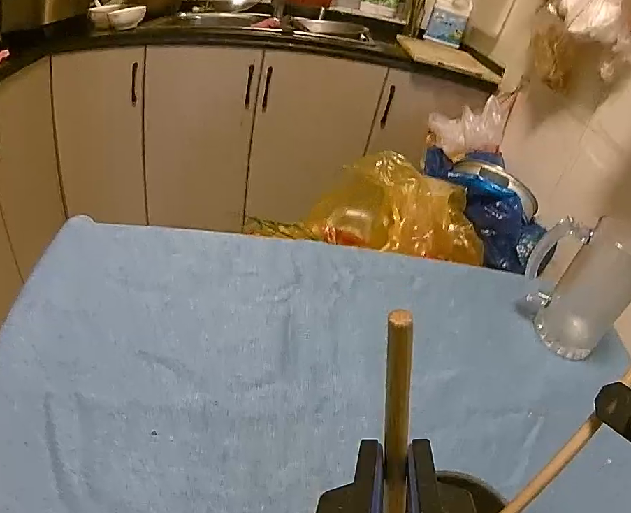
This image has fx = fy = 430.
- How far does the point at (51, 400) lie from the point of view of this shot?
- About 286mm.
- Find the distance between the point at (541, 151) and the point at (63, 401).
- About 1039mm.
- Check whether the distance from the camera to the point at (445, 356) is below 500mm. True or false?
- True.
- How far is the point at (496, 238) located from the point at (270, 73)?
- About 820mm.
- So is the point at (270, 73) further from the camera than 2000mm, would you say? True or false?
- False.
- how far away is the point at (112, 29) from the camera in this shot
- About 1137mm.
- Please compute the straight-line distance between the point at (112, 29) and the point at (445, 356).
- About 1383mm.
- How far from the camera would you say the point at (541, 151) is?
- About 920mm.
